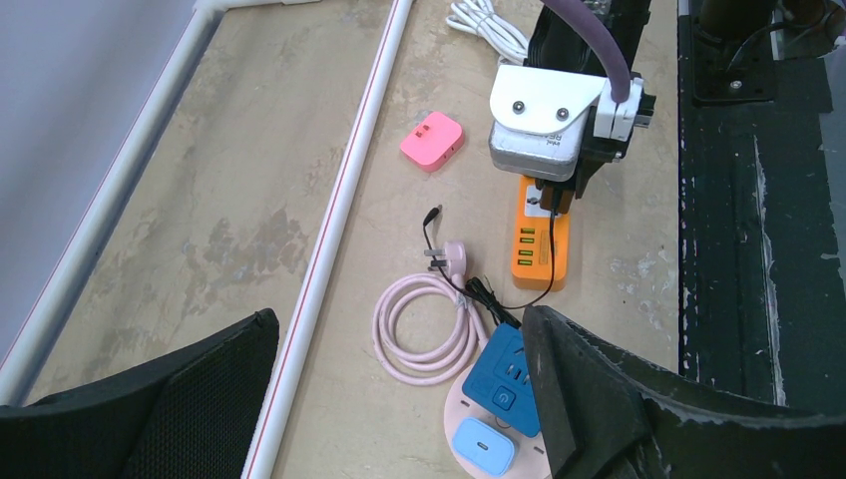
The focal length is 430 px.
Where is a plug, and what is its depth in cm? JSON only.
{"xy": [433, 142], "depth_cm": 48.8}
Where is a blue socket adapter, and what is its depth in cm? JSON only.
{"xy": [498, 386], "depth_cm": 29.5}
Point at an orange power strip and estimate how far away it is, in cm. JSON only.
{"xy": [530, 253], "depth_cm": 39.1}
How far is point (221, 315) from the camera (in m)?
0.488
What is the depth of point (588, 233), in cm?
41.4
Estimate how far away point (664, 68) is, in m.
0.465
